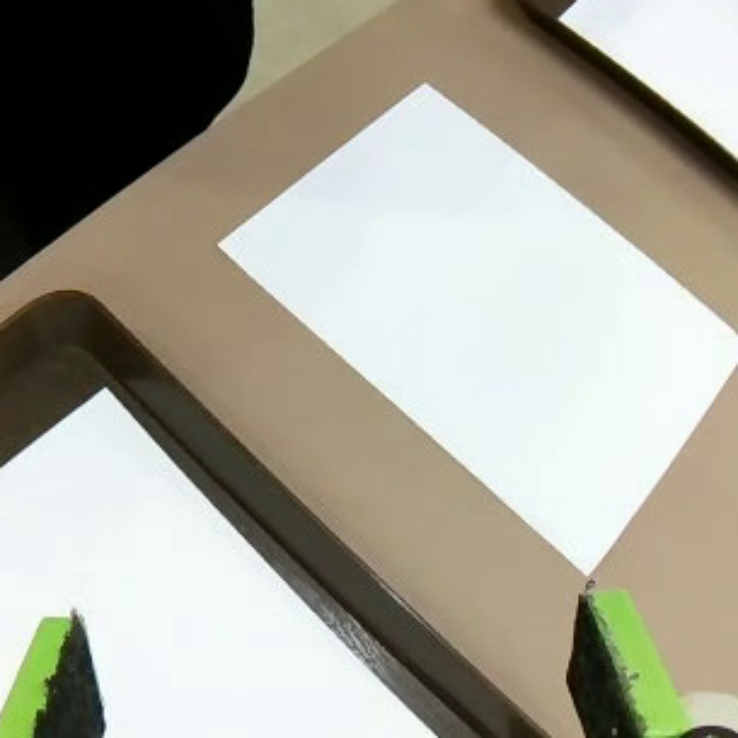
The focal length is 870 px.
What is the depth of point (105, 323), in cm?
48.1
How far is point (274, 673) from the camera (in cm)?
42.8
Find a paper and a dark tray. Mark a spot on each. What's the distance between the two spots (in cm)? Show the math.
Paper: at (548, 354), depth ≈ 52.7 cm
Dark tray: at (64, 352), depth ≈ 49.1 cm
Gap in the image plane ≈ 29.0 cm
Depth gap = 52.7 − 49.1 = 3.6 cm
Straight-line distance = √(gap in the image plane² + depth gap²) = √(29.0² + 3.6²) = 29.2 cm
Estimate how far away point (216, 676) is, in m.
0.424
